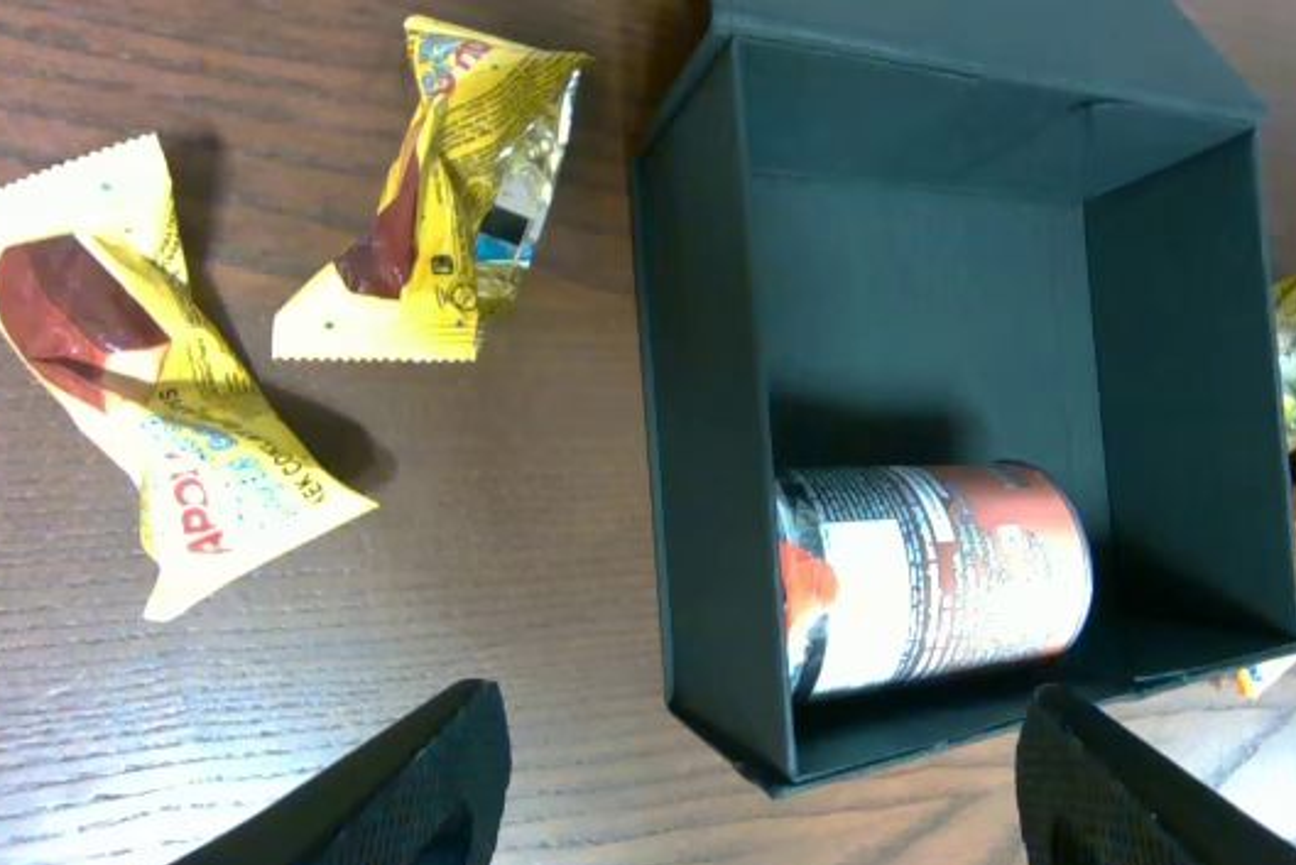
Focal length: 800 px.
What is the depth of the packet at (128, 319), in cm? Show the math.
Actual span ≈ 10.3 cm
Opposite edges: (47, 170), (261, 564)
Span in pixels = √((261 - 47)² + (564 - 170)²) = 448 px
Depth = focal length × actual span / span in pixels = 800 × 10.3 / 448 = 18.4 cm
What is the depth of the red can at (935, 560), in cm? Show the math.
Actual span ≈ 5.8 cm
Opposite edges: (929, 469), (943, 675)
Span in pixels = √((943 - 929)² + (675 - 469)²) = 206 px
Depth = focal length × actual span / span in pixels = 800 × 5.8 / 206 = 22.5 cm
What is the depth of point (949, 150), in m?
0.269
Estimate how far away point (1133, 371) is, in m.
0.316
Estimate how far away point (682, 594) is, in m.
0.243
